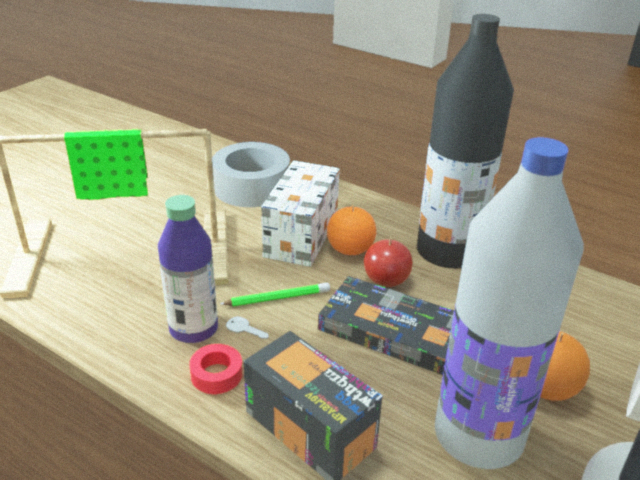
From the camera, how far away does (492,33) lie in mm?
746

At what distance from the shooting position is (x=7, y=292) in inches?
32.09

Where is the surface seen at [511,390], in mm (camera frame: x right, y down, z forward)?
(161, 127, 578)

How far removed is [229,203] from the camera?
100.7cm

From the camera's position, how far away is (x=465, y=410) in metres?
0.609

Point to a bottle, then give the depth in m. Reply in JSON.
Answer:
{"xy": [509, 311], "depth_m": 0.531}

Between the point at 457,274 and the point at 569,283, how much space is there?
1.161 ft

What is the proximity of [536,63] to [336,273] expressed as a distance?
10.153ft

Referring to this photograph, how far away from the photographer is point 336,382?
0.624 metres

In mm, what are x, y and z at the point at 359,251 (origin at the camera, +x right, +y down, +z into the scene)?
(51, 15, 888)

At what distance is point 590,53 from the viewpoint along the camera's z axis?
3.743 m

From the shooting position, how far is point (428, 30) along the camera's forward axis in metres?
3.413

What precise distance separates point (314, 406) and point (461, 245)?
355mm

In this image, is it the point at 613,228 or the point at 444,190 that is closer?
the point at 444,190

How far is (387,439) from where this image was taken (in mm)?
663

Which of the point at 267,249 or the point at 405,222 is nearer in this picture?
the point at 267,249

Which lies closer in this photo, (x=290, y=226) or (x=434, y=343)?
(x=434, y=343)

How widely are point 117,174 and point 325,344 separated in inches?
12.68
